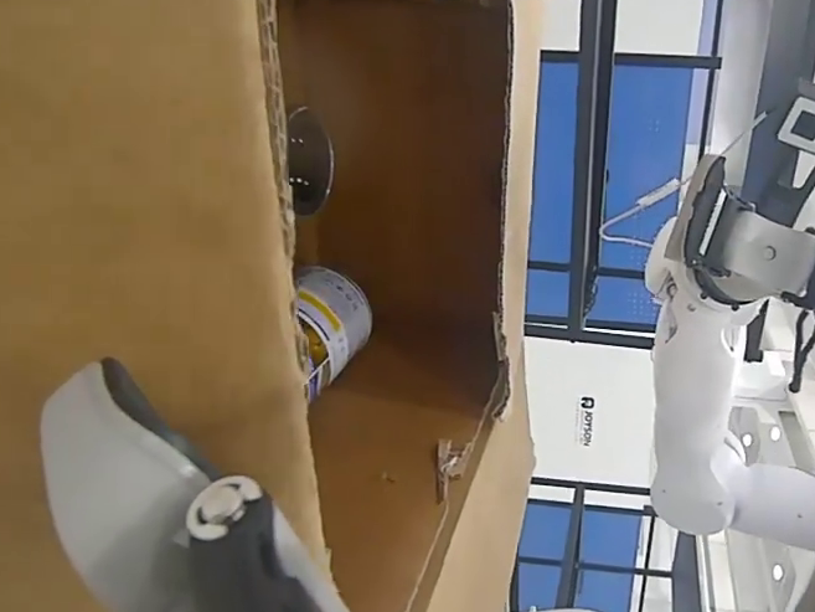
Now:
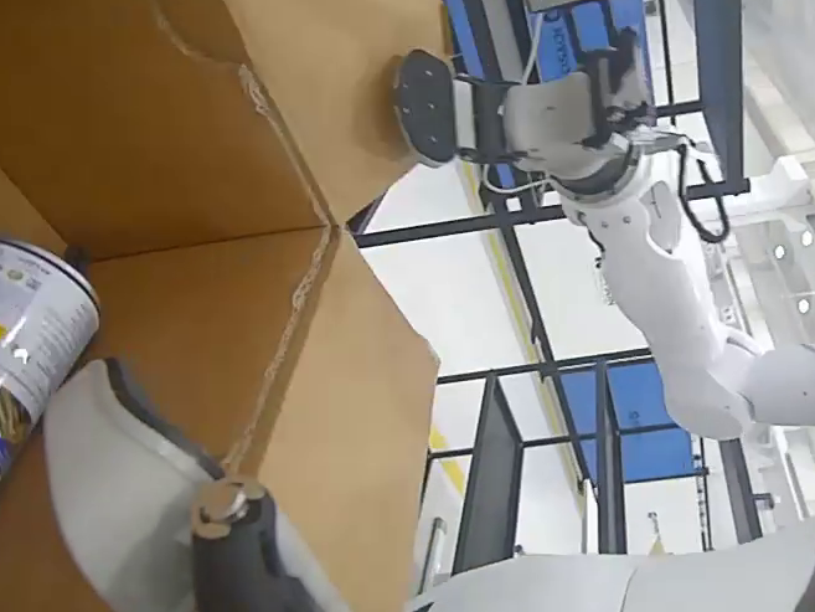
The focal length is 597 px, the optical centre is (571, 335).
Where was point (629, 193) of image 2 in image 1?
[704, 325]
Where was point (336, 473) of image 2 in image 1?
[506, 450]
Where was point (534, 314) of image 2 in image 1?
hidden
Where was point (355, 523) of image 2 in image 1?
[505, 490]
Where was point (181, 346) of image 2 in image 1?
[425, 335]
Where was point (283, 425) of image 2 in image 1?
[499, 400]
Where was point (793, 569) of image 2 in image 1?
out of view
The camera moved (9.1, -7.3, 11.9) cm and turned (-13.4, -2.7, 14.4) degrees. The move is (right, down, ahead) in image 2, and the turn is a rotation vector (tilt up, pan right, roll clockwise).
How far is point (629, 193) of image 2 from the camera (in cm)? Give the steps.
Same point in image 1: (704, 325)
Lens distortion: small
Corrected for the turn = (704, 325) rotated by (13.4, 2.7, -14.4) degrees = (714, 144)
Disparity in x = 714 - 629 = 85 px
Pixels from centre = 714 - 571 = 143 px
Depth = (focal length · move right - pixels from centre · move ahead) / disparity = (597 · 9.1 - 143 · 11.9) / 85 = (5432.7 - 1701.7) / 85 = 3731 / 85 = 43.9 cm
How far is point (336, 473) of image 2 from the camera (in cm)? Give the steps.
Same point in image 1: (506, 450)
Lens distortion: small
Corrected for the turn = (506, 450) rotated by (13.4, 2.7, -14.4) degrees = (548, 319)
Disparity in x = 548 - 336 = 212 px
Pixels from centre = 548 - 571 = -23 px
Depth = (focal length · move right - pixels from centre · move ahead) / disparity = (597 · 9.1 - (-23) · 11.9) / 212 = (5432.7 - (-273.7)) / 212 = 5706.4 / 212 = 26.9 cm
